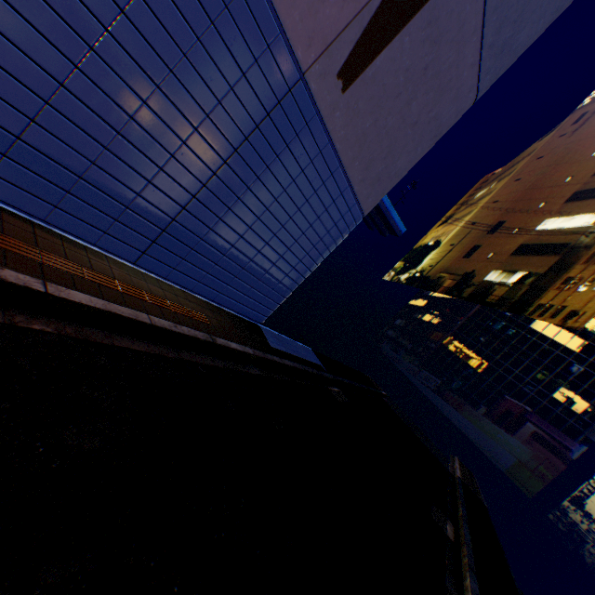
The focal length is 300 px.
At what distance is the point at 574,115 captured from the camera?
3919 centimetres

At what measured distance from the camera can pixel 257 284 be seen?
7.91 metres

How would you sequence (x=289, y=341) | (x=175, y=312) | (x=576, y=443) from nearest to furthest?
(x=175, y=312)
(x=289, y=341)
(x=576, y=443)

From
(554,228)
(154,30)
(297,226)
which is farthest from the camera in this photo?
(554,228)

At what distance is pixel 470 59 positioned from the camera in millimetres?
7332

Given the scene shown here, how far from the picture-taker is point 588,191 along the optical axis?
2541 cm

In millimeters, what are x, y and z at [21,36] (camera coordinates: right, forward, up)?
(-2914, 3145, 2756)

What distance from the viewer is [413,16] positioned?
223 inches

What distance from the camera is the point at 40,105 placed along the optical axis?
139 inches

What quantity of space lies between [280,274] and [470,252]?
32.5m

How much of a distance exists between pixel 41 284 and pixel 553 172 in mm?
44301

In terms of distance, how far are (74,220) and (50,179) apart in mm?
639

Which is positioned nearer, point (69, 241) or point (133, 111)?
point (133, 111)

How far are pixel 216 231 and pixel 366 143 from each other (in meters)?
4.13

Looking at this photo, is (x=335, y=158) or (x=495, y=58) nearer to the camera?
(x=335, y=158)

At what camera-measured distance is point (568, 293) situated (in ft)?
63.2

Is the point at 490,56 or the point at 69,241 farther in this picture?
the point at 490,56

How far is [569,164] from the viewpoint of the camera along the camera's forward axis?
3105cm

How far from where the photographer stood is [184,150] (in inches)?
188

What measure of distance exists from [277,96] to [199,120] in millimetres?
1451

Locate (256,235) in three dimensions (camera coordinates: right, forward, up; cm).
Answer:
(-95, 680, 141)

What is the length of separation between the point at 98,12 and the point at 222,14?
152cm

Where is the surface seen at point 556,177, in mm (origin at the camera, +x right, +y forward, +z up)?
(27102, 31141, 12602)
